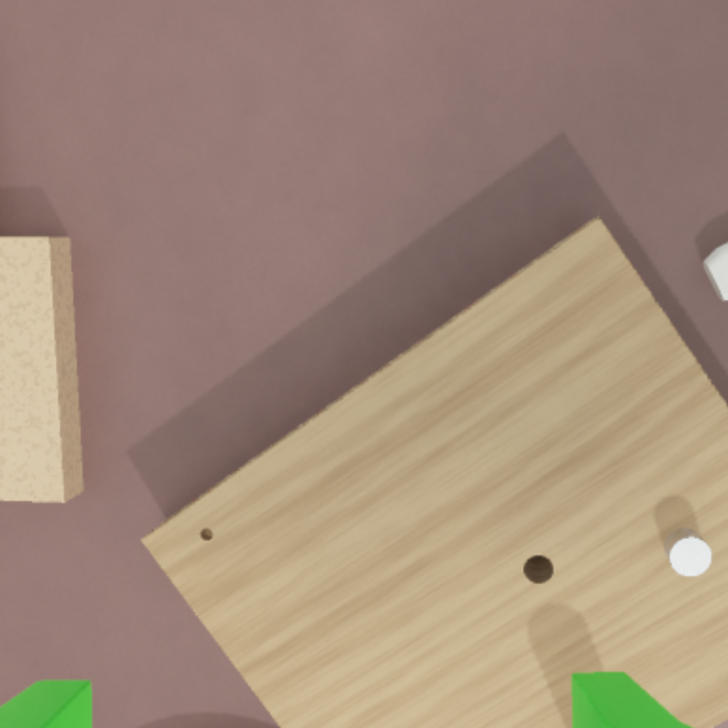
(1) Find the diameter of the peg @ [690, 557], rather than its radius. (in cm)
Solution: 1.2
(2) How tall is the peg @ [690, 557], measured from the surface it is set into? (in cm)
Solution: 1.0
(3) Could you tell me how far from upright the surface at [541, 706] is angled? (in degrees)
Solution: 90
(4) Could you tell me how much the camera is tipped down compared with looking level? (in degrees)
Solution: 80
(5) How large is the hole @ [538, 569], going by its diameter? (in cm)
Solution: 1.0
